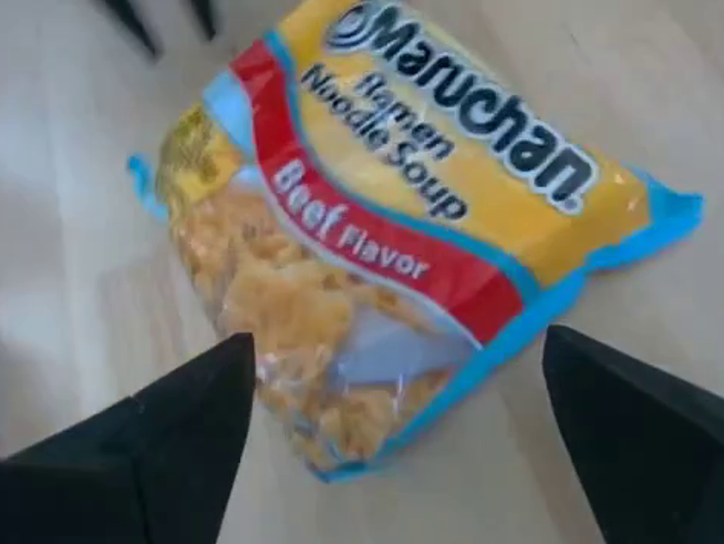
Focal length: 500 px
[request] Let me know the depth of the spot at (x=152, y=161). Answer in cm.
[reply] 20.0
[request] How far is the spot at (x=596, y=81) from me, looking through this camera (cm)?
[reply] 15.6
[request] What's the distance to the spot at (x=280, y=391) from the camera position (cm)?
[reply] 13.1
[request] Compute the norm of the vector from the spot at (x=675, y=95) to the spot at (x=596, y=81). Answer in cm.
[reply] 2.2
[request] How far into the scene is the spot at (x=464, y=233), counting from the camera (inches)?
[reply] 4.9
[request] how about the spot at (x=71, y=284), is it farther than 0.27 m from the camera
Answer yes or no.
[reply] No
